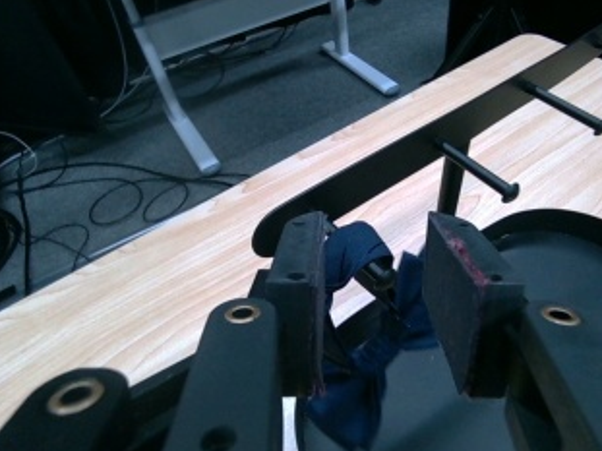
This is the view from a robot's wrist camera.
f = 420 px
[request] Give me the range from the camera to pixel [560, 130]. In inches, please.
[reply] around 17 in
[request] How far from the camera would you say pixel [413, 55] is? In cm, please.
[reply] around 174 cm
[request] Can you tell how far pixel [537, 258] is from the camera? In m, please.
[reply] around 0.34 m
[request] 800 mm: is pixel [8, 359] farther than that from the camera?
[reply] no
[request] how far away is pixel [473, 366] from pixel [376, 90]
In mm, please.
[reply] around 1644 mm
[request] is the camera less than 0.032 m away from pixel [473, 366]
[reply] no
